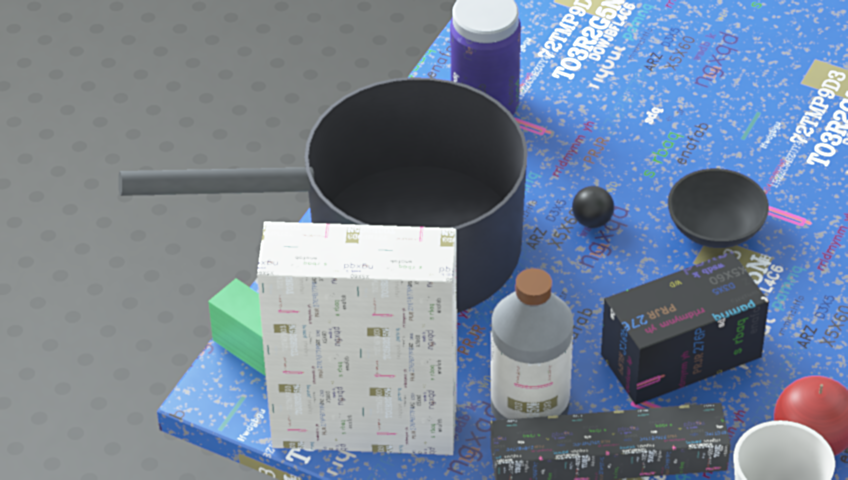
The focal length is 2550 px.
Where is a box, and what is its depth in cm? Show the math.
Position in the image: (359, 336)
Opposite edges: (262, 334), (455, 341)
Size in the image = sqrt((455 - 262)^2 + (341 - 334)^2) = 193 px
Physical size ≈ 15.9 cm
Depth = focal length * physical size / size in the image = 2550 * 15.9 / 193 = 210.1 cm
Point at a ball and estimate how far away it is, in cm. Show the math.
Position in the image: (593, 207)
Opposite edges: (572, 207), (614, 207)
Size in the image = 614 - 572 = 42 px
Physical size ≈ 3.9 cm
Depth = focal length * physical size / size in the image = 2550 * 3.9 / 42 = 236.8 cm
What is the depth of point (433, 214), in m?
2.39
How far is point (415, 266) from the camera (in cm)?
205.1
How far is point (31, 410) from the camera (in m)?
3.02
